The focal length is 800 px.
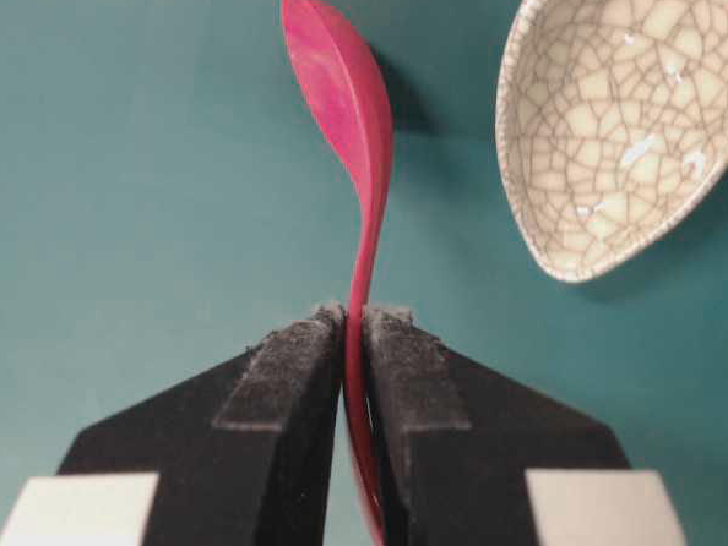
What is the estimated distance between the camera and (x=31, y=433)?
0.257 metres

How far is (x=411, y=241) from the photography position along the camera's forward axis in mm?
232

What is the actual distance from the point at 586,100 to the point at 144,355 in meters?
0.150

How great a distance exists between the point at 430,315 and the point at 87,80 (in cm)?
12.1

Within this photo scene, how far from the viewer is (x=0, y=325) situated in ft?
0.822

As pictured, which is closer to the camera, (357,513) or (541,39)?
(541,39)

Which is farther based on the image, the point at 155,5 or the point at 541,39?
the point at 155,5

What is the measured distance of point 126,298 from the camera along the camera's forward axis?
24.4cm

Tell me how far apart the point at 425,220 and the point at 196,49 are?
81 mm

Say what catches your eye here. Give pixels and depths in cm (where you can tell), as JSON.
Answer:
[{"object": "crackled dish", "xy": [626, 121], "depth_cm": 21.2}, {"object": "spoon", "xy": [346, 97]}]

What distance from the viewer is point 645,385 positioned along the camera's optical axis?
9.13 inches

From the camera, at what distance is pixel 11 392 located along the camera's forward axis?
0.835ft

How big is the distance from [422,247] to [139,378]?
0.321ft

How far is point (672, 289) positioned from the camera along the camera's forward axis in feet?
0.742

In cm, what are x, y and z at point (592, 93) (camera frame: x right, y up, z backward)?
(6.0, 4.7, -21.2)

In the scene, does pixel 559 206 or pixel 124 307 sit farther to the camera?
pixel 124 307

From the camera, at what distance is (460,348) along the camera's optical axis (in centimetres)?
23.6

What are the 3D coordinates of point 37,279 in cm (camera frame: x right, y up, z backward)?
(-10.1, -0.2, -24.6)
